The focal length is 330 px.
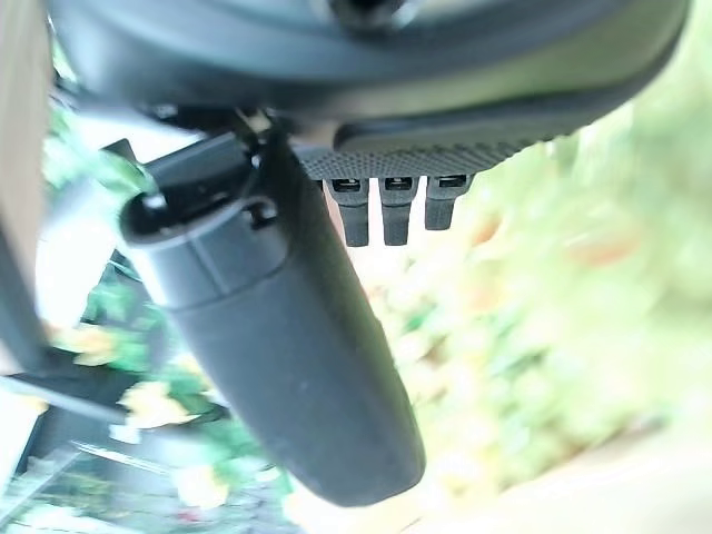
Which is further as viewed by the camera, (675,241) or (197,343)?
(675,241)

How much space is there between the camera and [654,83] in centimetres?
15.2

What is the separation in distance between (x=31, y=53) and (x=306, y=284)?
0.506ft

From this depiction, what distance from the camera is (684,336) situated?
0.495ft

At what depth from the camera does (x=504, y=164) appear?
212 mm

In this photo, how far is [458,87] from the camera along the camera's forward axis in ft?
0.161

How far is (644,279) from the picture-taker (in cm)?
16.2

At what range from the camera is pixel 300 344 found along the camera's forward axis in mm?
65

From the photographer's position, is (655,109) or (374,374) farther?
(655,109)

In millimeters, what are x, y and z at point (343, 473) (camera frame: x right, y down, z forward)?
(-3, 50, 84)

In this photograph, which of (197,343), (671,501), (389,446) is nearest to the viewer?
(197,343)

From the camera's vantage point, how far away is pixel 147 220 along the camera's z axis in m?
0.053

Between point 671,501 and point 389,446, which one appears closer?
point 389,446

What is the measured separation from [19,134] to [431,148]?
16.9 centimetres

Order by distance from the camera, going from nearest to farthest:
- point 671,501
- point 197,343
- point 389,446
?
1. point 197,343
2. point 389,446
3. point 671,501

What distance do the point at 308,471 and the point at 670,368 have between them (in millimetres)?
173

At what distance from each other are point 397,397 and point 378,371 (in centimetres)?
1.3

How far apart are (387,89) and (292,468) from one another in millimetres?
83

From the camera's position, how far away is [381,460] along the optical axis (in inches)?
3.34

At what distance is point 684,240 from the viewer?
151mm

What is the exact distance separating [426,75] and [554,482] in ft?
0.656

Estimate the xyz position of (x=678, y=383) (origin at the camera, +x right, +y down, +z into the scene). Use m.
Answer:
(0.148, 0.049, 0.149)

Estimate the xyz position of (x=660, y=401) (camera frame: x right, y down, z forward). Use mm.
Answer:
(141, 58, 151)
